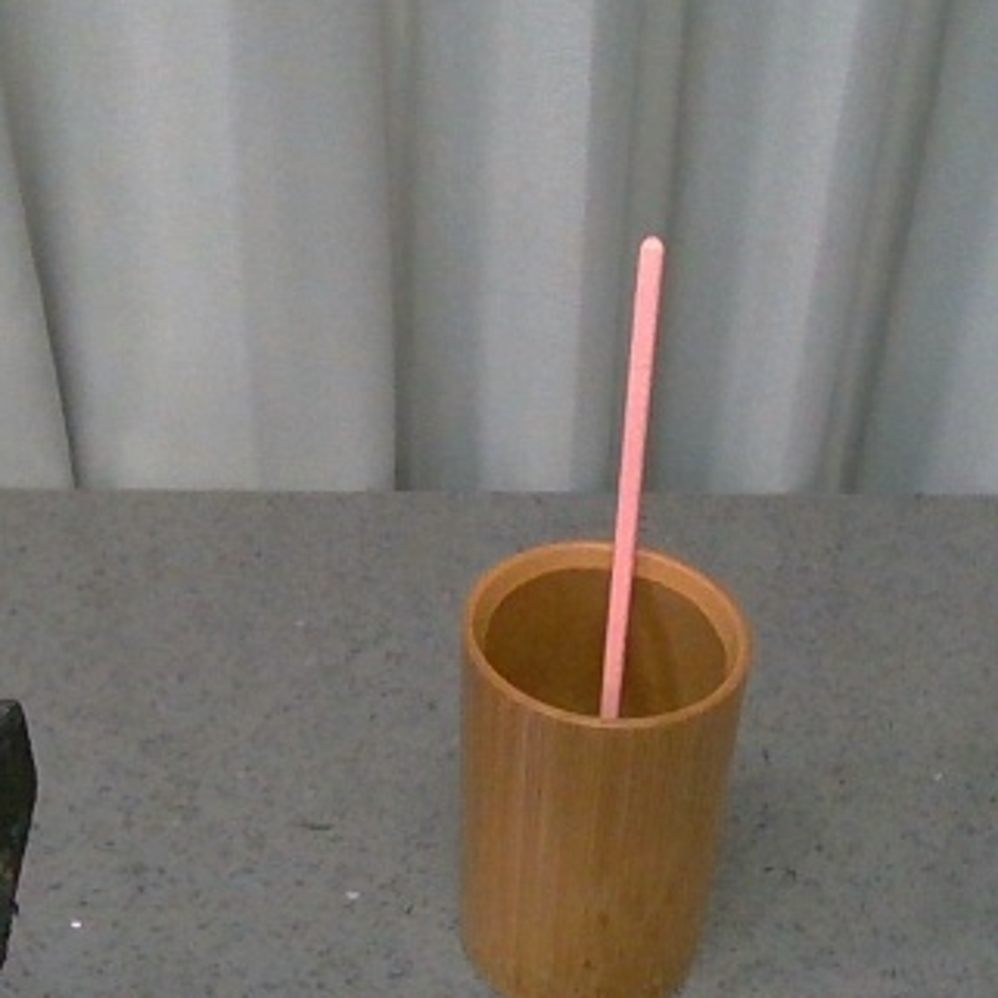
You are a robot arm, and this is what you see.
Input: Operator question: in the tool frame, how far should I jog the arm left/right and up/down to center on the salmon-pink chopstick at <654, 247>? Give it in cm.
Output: The gripper should go 6.3 cm to the right and 6.4 cm down.
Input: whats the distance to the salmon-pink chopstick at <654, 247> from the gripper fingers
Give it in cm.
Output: About 29.7 cm from the salmon-pink chopstick at <654, 247>.
